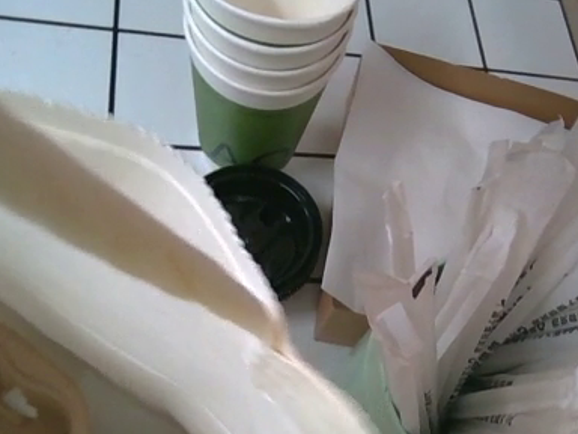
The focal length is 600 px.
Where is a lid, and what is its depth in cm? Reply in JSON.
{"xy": [274, 211], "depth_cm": 38.1}
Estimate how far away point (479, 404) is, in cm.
24.6
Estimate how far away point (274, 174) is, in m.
0.376
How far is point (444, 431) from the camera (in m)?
0.268
